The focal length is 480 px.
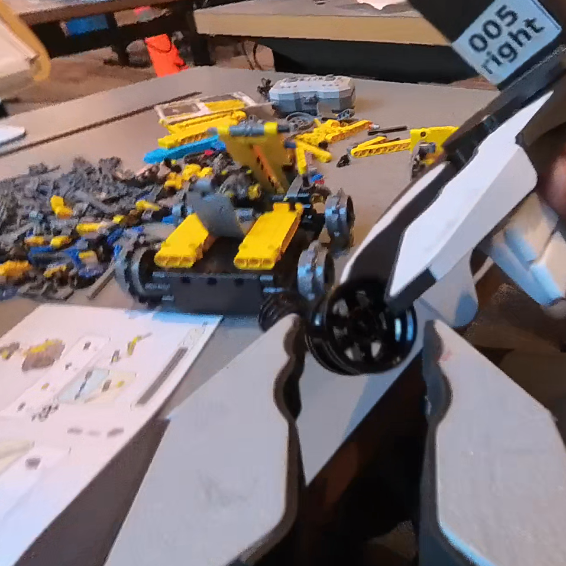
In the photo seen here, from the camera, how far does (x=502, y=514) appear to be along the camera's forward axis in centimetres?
6.4

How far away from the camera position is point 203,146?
58.2 cm

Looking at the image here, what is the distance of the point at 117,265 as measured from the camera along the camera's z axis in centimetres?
31.0

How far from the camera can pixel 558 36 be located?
0.211 m

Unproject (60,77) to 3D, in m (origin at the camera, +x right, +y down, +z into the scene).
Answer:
(-1.751, -1.595, 4.749)

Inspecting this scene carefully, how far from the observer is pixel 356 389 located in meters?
0.231

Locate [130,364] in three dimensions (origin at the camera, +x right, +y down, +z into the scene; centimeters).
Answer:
(-8.0, 4.9, 27.6)

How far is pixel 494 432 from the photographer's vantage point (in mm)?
80

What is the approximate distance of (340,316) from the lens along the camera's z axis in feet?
0.446

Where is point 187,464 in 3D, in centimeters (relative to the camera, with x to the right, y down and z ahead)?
(-1.6, 3.3, 8.3)

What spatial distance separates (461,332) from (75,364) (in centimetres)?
20.9

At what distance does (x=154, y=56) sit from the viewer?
3820 millimetres

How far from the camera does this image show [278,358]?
112 millimetres
